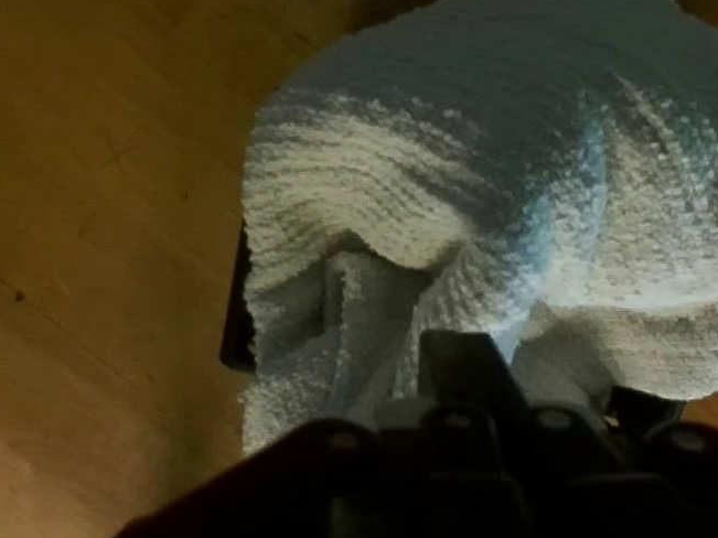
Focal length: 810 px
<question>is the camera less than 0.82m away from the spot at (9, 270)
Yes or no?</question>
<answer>Yes</answer>
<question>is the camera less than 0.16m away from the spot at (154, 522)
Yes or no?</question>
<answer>Yes</answer>
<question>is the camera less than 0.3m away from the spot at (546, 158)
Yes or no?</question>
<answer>Yes</answer>
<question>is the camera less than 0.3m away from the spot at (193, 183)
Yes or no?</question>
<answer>No</answer>
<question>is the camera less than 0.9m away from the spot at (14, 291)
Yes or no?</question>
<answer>Yes</answer>
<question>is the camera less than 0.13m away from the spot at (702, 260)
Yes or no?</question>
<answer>No</answer>
